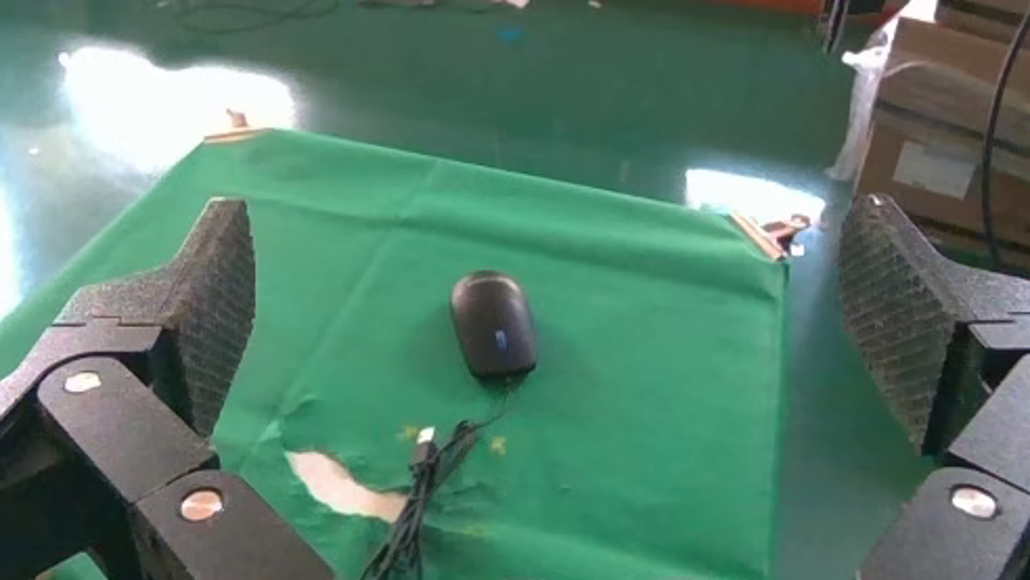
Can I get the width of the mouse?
I'd put it at 6.0 cm.
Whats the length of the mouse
I'd say 8.7 cm.
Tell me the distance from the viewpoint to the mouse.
Approximately 67.3 cm.
